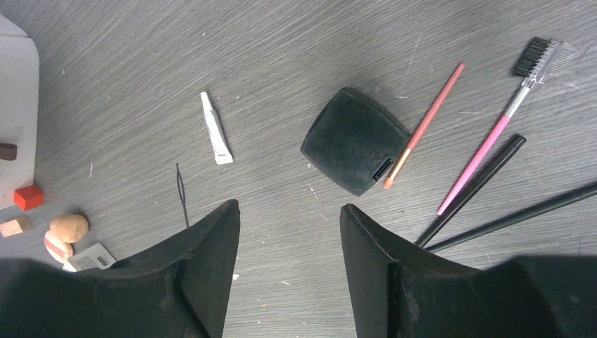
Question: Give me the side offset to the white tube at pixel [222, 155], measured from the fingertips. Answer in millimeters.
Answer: 68 millimeters left

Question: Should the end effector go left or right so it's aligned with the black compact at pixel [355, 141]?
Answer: right

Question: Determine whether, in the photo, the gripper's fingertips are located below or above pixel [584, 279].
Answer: above

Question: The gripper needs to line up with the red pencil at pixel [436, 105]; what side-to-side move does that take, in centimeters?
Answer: 10.4 centimeters right

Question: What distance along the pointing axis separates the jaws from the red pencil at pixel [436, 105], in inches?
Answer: 3.6 inches

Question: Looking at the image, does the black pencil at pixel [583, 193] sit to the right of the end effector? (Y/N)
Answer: Y

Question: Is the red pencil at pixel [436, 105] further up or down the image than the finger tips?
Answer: up

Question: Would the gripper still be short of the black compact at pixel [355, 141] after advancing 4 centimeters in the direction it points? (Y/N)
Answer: Y

